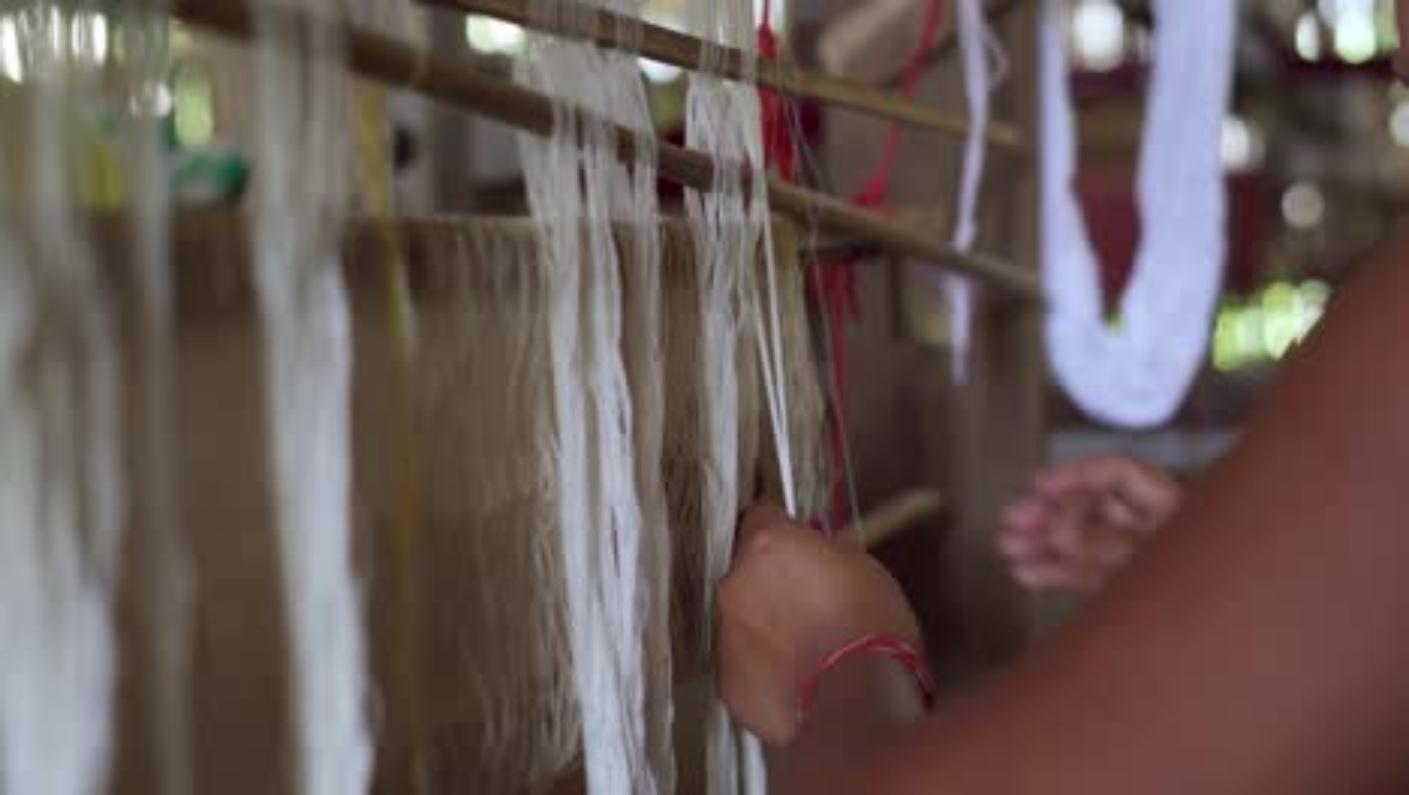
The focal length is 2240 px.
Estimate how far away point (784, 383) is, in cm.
109.6
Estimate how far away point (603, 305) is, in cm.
96.1
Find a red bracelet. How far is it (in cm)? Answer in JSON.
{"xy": [871, 648], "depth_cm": 100.1}
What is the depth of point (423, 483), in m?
0.911
